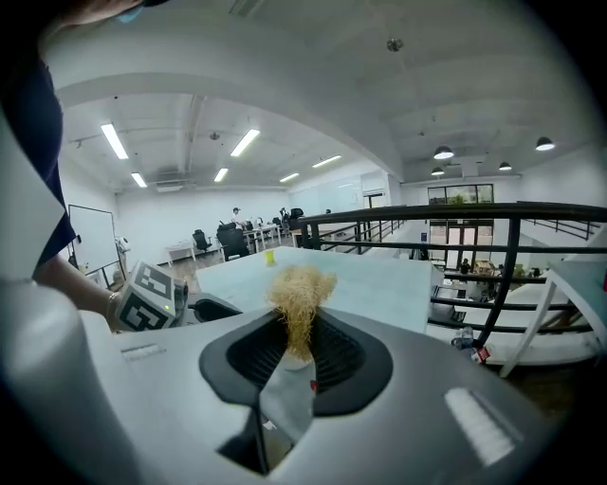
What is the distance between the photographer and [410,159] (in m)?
4.17

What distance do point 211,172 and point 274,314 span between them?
21.226 ft

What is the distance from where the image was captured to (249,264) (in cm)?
94.8

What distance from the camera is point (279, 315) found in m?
0.09

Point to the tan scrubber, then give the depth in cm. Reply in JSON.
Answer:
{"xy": [300, 294], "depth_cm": 9.6}

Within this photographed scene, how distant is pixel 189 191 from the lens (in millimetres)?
4894

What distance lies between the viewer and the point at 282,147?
156.06 inches

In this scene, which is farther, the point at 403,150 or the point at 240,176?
the point at 240,176

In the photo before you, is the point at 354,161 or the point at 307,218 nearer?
the point at 307,218

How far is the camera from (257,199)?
6.14 meters

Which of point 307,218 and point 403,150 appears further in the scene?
point 403,150

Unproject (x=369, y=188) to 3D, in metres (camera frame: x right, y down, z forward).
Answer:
(2.504, -1.893, 4.735)

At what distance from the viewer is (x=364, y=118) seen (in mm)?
2171

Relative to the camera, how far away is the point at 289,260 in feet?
3.10

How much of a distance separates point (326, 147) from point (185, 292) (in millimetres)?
5103

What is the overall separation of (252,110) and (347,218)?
3267 millimetres

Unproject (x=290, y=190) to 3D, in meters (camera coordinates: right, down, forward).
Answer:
(-0.399, -2.095, 5.888)

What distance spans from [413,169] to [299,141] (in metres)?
4.53
